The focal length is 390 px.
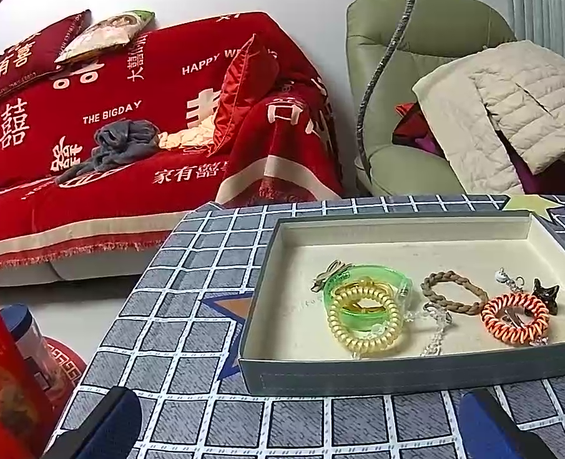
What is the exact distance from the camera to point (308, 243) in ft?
1.393

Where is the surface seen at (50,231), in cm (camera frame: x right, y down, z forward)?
(-80.1, -1.7, 116.5)

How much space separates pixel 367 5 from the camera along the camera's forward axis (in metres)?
1.208

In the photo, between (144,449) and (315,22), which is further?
(315,22)

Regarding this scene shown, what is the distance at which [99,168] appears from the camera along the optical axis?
127.1cm

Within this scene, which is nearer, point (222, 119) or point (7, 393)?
point (7, 393)

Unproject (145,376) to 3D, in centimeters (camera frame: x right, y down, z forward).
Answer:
(-10.9, 11.2, 27.2)

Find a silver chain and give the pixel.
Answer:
[437,336]

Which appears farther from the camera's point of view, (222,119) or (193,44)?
(193,44)

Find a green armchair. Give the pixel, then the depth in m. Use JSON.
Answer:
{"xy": [421, 59], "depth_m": 1.235}

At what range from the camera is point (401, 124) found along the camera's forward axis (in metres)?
1.099

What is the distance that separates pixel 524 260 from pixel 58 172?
1853 mm

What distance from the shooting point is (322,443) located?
0.205 meters

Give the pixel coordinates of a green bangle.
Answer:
(390, 275)

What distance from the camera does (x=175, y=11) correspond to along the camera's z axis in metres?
1.684

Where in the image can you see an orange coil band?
[514,318]

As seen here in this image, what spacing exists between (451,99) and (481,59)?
6.51 inches

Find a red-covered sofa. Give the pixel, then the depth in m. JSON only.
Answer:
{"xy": [108, 147], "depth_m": 1.336}

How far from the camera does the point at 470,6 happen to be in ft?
4.021

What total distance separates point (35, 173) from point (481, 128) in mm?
1895

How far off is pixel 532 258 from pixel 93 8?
7.371ft

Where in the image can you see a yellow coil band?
[364, 318]

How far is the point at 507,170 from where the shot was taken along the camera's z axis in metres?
0.664
